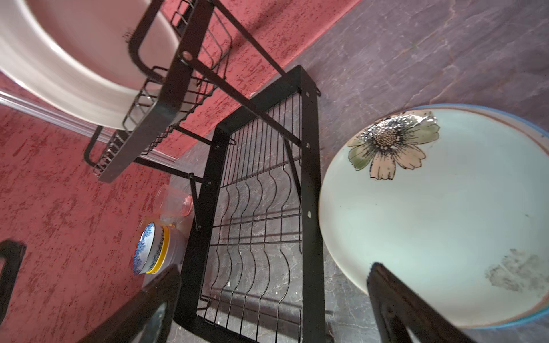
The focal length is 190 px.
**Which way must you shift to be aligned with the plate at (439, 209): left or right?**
right

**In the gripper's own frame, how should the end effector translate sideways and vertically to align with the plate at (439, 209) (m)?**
0.172 to the right / 0.036 down

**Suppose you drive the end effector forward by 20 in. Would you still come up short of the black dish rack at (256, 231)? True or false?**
False

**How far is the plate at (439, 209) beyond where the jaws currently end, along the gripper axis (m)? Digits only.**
0.093

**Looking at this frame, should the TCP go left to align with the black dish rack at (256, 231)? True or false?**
True

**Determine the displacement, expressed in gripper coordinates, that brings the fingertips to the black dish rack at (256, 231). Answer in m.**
0.024 to the left / 0.170 down / 0.203 forward

